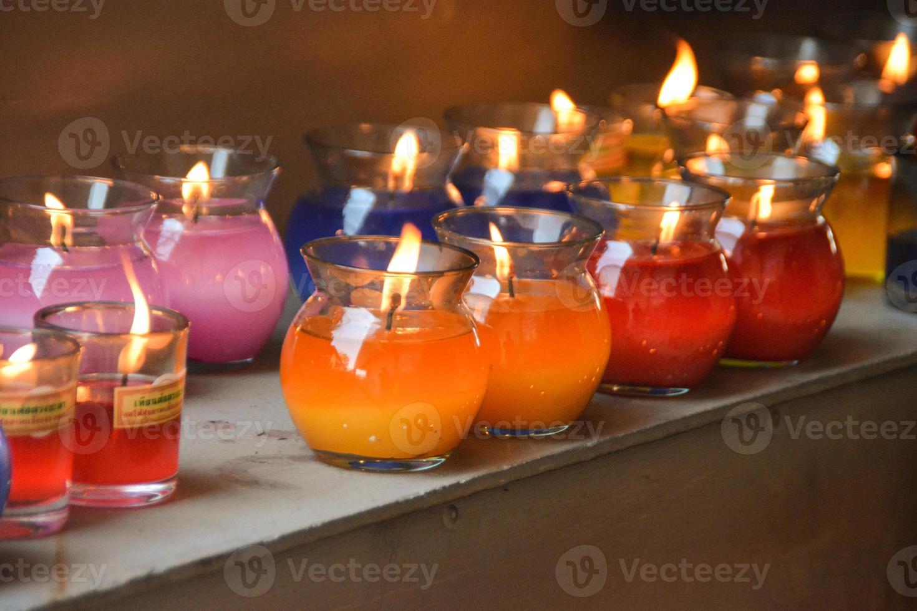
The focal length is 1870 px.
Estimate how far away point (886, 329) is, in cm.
82.8
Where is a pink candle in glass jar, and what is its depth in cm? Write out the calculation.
Pixel: (216, 247)
Endpoints: (189, 148), (246, 363)
Apparent size = sqrt((246 - 189)**2 + (363 - 148)**2) = 222 px
True size ~ 8.5 cm
Distance = focal length * true size / apparent size = 1870 * 8.5 / 222 = 71.6 cm
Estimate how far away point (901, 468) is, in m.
0.820
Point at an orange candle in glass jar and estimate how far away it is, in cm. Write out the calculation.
Pixel: (383, 351)
Endpoints: (378, 469), (389, 238)
Apparent size = sqrt((389 - 378)**2 + (469 - 238)**2) = 231 px
True size ~ 7.7 cm
Distance = focal length * true size / apparent size = 1870 * 7.7 / 231 = 62.3 cm
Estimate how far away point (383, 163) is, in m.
0.736
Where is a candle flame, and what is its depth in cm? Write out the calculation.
Pixel: (136, 324)
Endpoints: (126, 254), (133, 372)
Apparent size = sqrt((133 - 126)**2 + (372 - 254)**2) = 118 px
True size ~ 3.7 cm
Distance = focal length * true size / apparent size = 1870 * 3.7 / 118 = 58.6 cm
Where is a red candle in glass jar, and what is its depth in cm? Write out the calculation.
Pixel: (660, 280)
Endpoints: (645, 179), (675, 394)
Apparent size = sqrt((675 - 645)**2 + (394 - 179)**2) = 217 px
True size ~ 8.2 cm
Distance = focal length * true size / apparent size = 1870 * 8.2 / 217 = 70.7 cm
